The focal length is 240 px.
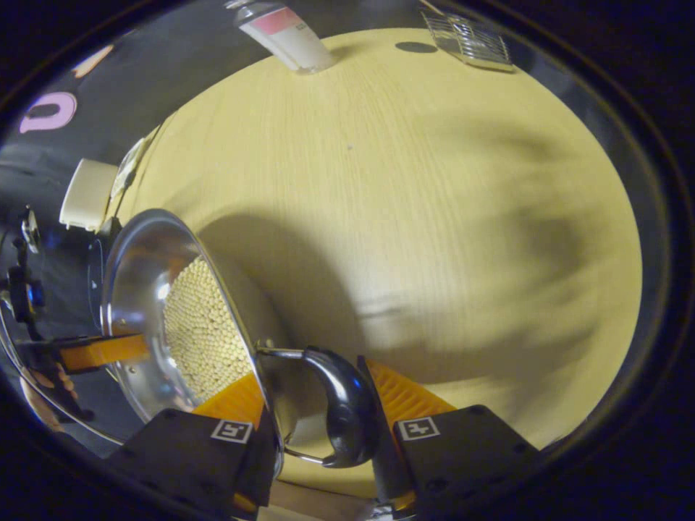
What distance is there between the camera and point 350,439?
0.072 metres

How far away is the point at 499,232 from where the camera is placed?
123mm

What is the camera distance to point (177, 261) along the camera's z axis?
0.611 feet

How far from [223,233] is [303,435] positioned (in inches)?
8.55

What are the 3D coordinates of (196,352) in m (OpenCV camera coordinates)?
(-0.149, 0.106, 0.180)

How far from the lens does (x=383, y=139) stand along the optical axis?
0.151m

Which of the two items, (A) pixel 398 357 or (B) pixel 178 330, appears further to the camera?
(B) pixel 178 330

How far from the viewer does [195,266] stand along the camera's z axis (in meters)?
0.187

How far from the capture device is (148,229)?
154 mm

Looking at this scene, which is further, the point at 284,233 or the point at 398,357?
the point at 284,233

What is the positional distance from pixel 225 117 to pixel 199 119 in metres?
0.084

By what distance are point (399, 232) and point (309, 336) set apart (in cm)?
10.1

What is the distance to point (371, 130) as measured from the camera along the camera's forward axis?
15.4 centimetres

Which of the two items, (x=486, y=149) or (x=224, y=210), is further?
(x=224, y=210)

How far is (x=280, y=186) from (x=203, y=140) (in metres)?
0.180

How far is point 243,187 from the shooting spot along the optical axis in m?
0.185

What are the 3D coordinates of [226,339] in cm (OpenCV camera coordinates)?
(-10.3, 7.7, 16.9)

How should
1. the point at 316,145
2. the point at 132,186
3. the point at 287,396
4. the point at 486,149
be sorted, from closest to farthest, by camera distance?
the point at 287,396 < the point at 486,149 < the point at 316,145 < the point at 132,186

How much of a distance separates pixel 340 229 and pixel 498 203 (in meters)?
0.109

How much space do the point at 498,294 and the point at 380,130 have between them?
0.503 ft

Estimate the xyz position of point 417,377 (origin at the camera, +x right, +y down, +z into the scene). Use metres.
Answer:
(0.048, 0.085, 0.129)

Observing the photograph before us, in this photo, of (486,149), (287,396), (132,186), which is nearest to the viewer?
(287,396)

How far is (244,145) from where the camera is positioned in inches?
7.62
